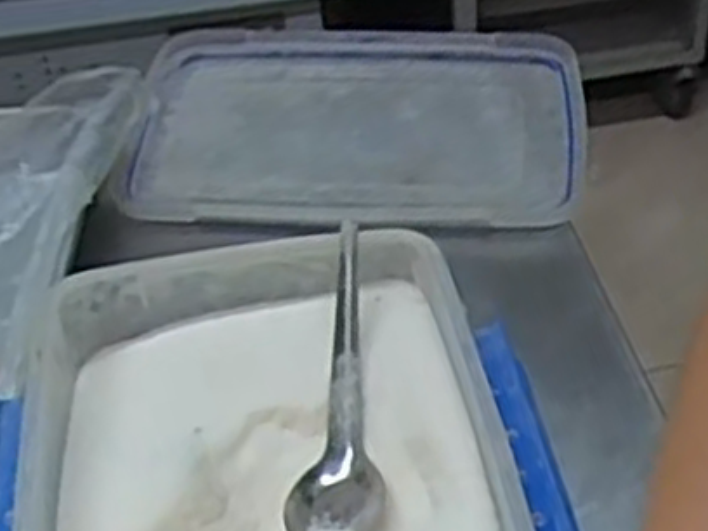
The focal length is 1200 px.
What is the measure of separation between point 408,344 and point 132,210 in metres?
0.28

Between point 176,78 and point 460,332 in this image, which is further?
point 176,78

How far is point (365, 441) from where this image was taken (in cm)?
57.0

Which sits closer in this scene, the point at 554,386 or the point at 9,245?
the point at 554,386

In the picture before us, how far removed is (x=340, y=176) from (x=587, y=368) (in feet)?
0.74

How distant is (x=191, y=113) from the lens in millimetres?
908

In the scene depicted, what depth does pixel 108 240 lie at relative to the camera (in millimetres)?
773

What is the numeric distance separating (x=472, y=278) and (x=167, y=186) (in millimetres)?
225

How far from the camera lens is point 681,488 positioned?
0.39m

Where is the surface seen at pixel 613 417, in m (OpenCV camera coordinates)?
(0.141, 0.083, 0.648)

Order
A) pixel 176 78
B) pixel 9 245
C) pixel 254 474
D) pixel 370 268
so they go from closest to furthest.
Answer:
pixel 254 474 < pixel 370 268 < pixel 9 245 < pixel 176 78

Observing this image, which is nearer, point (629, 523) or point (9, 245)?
point (629, 523)

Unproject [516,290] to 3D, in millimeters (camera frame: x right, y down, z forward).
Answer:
(100, 16, 739)

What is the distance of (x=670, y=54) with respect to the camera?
224.6 centimetres

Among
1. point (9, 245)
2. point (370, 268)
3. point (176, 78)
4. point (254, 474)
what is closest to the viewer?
point (254, 474)

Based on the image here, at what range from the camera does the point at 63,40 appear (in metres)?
2.40

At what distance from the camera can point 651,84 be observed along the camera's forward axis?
2.36 meters

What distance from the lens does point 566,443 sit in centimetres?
62.9

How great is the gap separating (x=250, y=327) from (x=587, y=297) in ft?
0.72

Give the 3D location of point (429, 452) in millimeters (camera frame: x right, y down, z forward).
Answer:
(35, 87, 556)

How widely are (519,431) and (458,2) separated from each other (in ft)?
4.89

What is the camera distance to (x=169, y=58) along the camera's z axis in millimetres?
963

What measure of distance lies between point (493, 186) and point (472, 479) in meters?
0.30
